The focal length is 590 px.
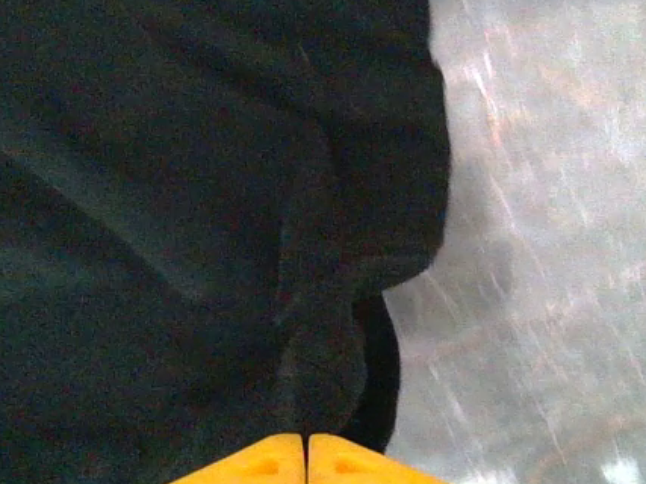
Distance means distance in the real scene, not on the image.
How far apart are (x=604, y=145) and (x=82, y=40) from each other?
199mm

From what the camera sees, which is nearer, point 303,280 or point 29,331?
point 303,280

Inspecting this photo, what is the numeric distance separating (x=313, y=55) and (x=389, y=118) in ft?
0.119

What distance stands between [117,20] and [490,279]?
0.173 meters

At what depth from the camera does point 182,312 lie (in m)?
0.231

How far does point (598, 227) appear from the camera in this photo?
0.683 feet

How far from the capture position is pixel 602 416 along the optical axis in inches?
8.41

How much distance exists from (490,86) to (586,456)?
0.138 metres

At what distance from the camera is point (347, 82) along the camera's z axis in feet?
0.704

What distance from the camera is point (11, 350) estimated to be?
0.249 metres

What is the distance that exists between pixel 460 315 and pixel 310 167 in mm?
78

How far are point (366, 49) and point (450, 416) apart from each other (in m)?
0.140

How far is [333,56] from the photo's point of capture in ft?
0.705

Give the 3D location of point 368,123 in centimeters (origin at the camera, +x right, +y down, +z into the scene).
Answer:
(1.6, -4.3, 21.4)

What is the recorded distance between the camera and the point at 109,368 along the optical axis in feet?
0.788

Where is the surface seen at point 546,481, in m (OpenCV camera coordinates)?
(0.083, 0.089, 0.220)

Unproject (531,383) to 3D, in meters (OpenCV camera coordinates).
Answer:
(0.076, 0.052, 0.217)

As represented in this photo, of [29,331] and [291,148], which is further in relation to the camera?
[29,331]

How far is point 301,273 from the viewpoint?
20.4 centimetres

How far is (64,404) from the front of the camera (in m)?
0.246
